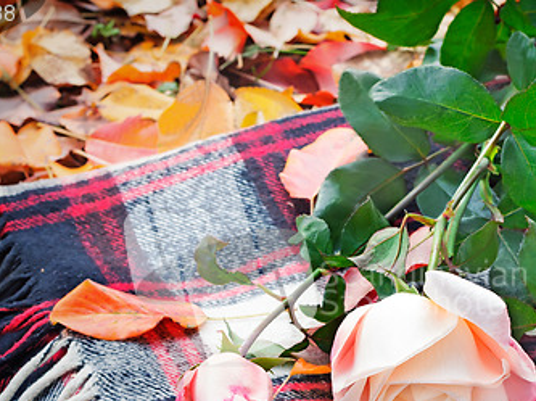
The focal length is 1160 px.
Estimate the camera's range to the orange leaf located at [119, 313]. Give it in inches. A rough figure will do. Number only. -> 20
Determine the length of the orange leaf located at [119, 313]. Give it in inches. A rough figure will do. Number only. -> 3
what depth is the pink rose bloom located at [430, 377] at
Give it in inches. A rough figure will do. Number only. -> 16
